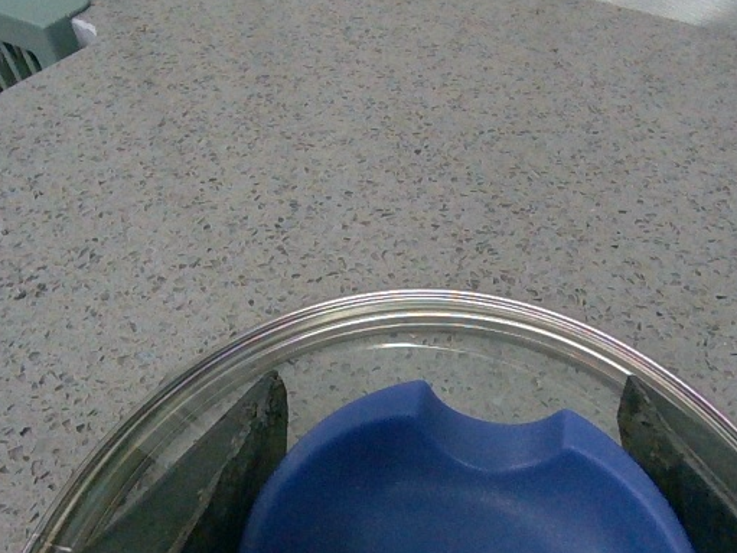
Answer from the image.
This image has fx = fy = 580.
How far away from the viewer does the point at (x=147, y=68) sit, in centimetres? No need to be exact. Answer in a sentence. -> The camera sees the point at (x=147, y=68) at a depth of 26 centimetres.
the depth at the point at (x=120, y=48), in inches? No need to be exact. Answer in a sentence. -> Relative to the camera, the point at (x=120, y=48) sits at a depth of 11 inches.
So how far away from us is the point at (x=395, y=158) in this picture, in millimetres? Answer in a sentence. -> From where the picture was taken, the point at (x=395, y=158) is about 218 millimetres away.
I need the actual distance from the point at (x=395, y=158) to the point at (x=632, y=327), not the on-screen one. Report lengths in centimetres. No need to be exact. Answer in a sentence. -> Between the point at (x=395, y=158) and the point at (x=632, y=327), the distance is 10 centimetres.
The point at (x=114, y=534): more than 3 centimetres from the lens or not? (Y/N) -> Y
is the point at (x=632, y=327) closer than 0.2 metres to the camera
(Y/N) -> Y
